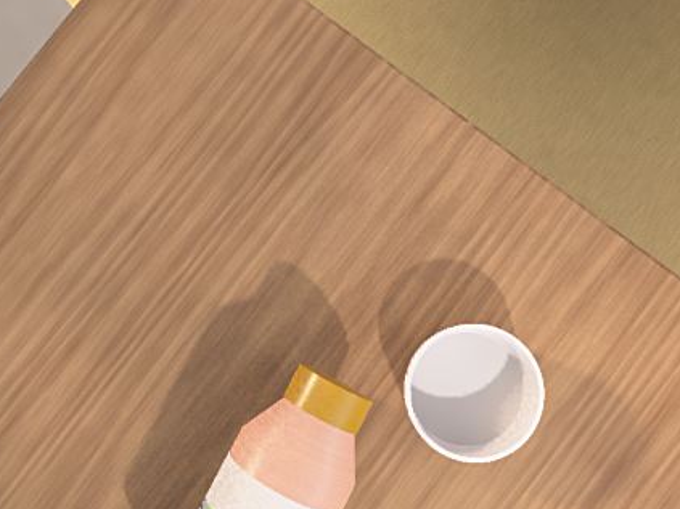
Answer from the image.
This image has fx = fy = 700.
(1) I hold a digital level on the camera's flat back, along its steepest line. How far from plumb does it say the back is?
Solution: 84°.
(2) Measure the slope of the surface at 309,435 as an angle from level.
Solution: 27°.
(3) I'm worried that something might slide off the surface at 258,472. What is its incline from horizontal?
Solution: 26°.
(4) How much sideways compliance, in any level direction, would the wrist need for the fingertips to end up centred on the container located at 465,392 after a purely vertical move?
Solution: 27 millimetres.
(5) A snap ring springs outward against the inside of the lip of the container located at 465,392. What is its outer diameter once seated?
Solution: 47 millimetres.
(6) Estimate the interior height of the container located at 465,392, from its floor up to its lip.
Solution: 18 millimetres.
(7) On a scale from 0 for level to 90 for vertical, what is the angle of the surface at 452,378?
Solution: 0°.
